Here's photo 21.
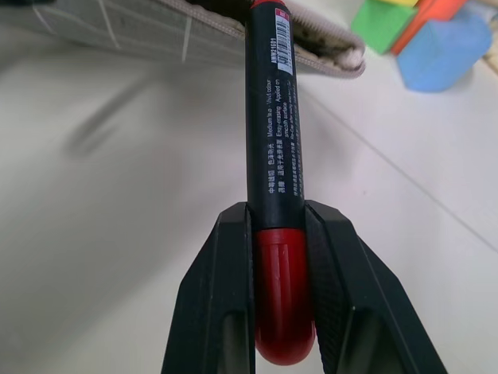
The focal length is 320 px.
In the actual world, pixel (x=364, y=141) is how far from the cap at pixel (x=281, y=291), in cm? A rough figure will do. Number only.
22
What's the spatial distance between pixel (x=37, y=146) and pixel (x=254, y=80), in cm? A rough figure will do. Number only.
14
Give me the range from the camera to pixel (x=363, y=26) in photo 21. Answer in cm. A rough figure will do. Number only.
33
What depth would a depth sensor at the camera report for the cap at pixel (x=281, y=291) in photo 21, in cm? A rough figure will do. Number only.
8
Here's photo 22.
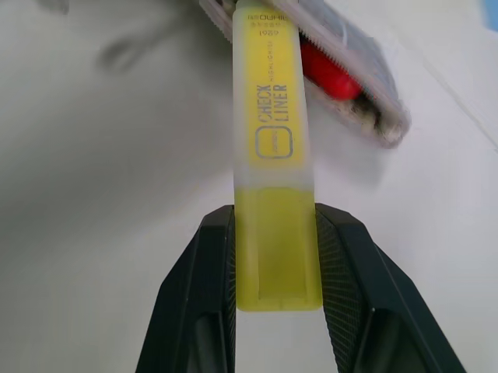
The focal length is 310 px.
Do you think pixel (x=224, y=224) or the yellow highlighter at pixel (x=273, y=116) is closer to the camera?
pixel (x=224, y=224)
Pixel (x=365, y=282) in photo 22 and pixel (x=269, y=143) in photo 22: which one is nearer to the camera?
pixel (x=365, y=282) in photo 22
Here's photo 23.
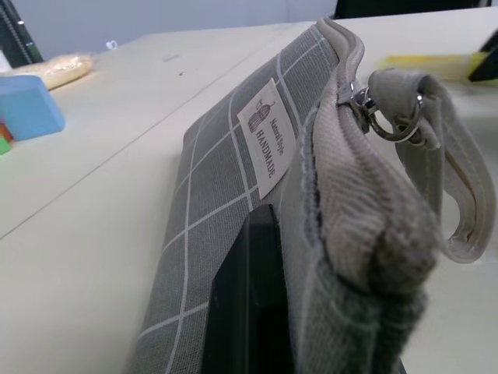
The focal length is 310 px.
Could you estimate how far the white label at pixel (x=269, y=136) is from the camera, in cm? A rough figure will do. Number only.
12
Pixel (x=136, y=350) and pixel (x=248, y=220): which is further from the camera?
pixel (x=136, y=350)
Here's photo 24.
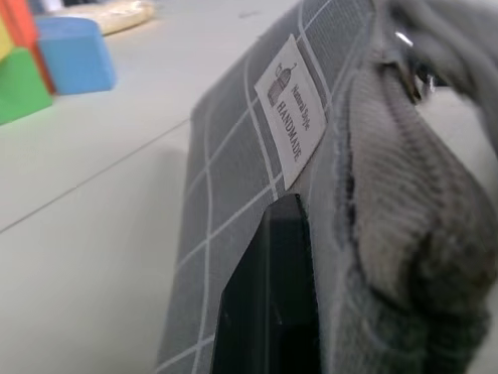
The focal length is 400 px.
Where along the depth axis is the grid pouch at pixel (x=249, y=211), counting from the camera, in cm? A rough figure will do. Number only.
13
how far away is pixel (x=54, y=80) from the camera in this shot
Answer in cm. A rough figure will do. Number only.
36
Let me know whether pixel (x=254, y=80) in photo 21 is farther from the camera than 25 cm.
No.
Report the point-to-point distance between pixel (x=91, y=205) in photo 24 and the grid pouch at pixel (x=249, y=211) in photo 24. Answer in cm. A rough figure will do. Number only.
13
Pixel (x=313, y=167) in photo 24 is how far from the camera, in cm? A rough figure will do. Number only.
10
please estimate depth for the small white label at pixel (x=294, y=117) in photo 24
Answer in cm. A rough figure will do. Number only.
12
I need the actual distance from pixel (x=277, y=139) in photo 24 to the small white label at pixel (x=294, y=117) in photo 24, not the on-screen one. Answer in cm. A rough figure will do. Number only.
1
